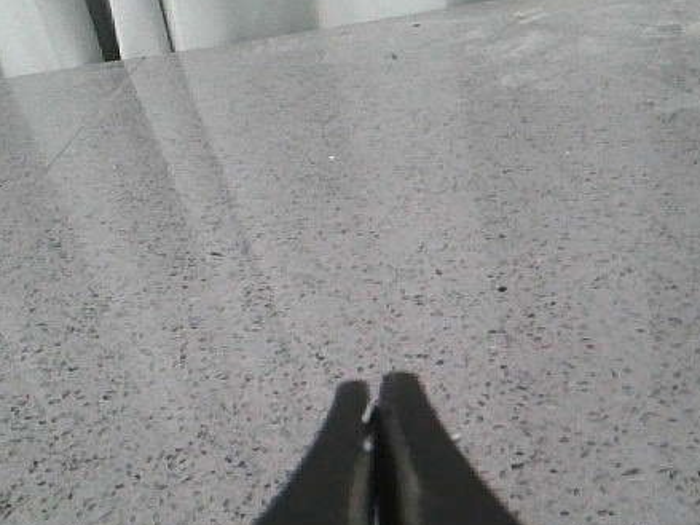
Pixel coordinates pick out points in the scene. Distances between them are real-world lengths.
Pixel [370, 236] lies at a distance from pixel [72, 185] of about 193mm.
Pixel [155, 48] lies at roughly 640mm from the camera.
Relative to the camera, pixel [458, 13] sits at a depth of 607mm.
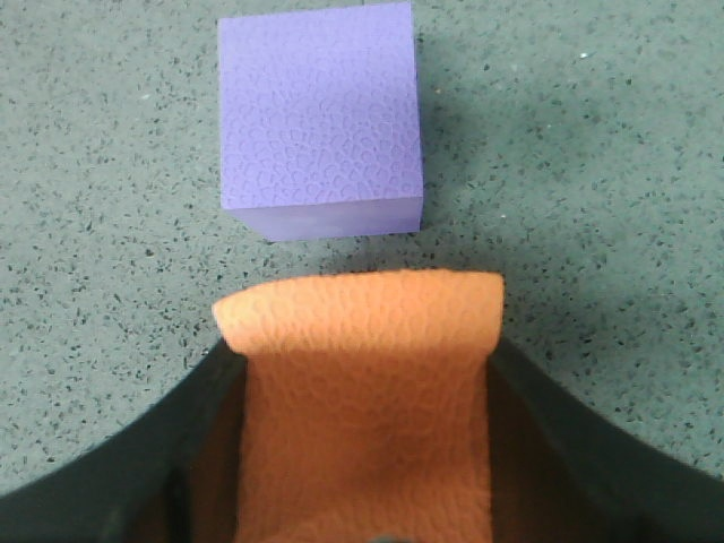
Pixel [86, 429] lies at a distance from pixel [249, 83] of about 149mm.
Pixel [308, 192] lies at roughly 164mm from the camera.
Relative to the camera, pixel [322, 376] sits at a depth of 104mm.
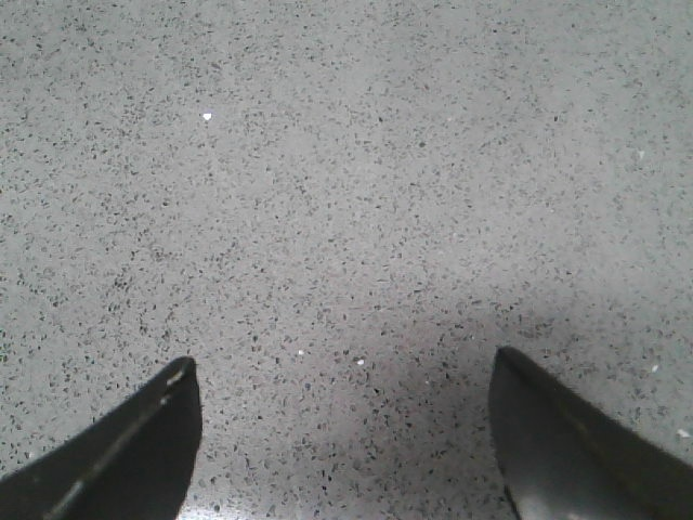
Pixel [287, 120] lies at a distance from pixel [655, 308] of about 207mm.
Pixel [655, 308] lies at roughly 253mm from the camera.
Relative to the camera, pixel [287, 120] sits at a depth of 294mm.
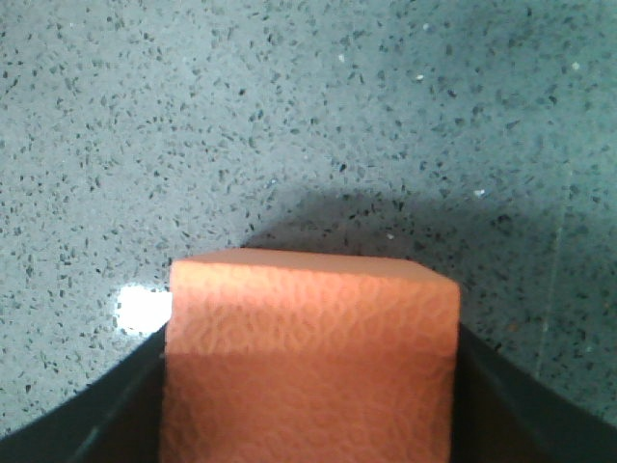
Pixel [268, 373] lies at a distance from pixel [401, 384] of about 27mm.
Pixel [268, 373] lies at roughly 98mm from the camera.
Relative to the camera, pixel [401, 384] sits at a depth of 97mm.
